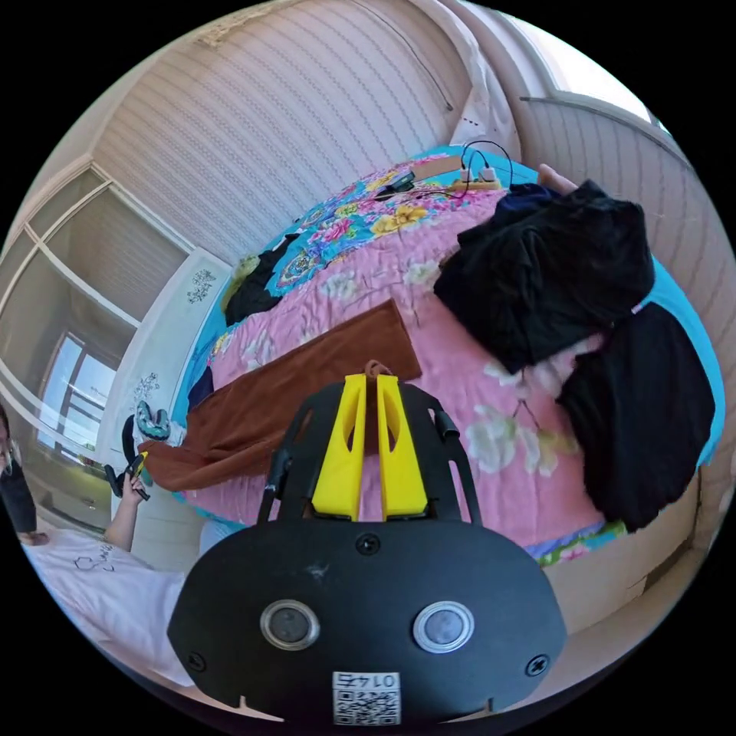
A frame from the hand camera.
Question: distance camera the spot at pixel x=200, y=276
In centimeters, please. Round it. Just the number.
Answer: 133

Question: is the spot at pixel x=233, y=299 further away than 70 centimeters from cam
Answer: yes

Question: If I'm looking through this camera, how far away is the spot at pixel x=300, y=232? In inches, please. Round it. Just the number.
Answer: 43

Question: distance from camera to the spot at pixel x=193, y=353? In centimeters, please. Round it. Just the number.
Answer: 119

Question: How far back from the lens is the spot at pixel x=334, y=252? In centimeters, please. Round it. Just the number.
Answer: 72

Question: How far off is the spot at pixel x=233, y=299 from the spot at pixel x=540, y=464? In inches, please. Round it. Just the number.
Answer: 55

